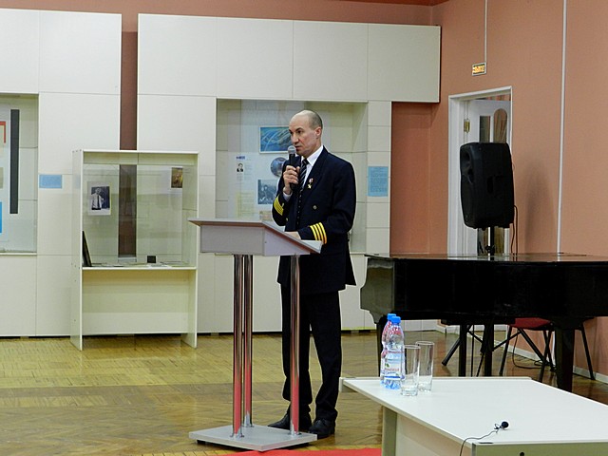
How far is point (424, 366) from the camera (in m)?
3.989
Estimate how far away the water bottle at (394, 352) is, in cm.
408.4
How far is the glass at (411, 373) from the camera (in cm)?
393.7
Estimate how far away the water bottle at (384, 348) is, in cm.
414.2
